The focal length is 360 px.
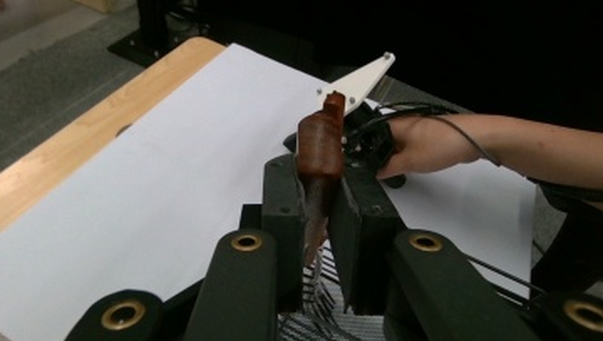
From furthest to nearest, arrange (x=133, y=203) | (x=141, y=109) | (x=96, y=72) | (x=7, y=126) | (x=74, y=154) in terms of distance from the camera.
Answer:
(x=96, y=72), (x=7, y=126), (x=141, y=109), (x=74, y=154), (x=133, y=203)

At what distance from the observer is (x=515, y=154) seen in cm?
35.7

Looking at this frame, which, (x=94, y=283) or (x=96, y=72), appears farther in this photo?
(x=96, y=72)

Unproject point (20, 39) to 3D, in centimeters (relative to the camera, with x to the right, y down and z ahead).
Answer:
(-127.6, -59.9, 156.4)

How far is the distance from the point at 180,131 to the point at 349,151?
22.3 centimetres

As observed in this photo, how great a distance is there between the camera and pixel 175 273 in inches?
13.75

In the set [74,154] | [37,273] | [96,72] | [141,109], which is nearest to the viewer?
[37,273]

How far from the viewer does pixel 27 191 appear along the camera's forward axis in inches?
15.62

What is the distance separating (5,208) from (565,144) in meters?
0.571

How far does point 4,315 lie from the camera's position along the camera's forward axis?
29.9 cm

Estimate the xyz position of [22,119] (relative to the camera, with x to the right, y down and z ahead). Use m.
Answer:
(-1.036, -0.190, 1.282)

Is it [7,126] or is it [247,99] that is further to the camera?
[7,126]

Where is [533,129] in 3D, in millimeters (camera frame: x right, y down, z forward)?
(218, -39, 352)

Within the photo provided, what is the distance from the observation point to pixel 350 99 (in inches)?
13.73

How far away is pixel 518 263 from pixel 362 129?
248mm

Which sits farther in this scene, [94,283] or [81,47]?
[81,47]

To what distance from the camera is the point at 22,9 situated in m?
1.710

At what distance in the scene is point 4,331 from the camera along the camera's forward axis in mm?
292

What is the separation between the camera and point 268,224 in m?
0.077

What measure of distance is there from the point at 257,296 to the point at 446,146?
0.346 metres

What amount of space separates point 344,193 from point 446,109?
13.38 inches

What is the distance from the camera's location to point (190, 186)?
41.3 cm

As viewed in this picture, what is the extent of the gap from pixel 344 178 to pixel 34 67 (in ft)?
6.010
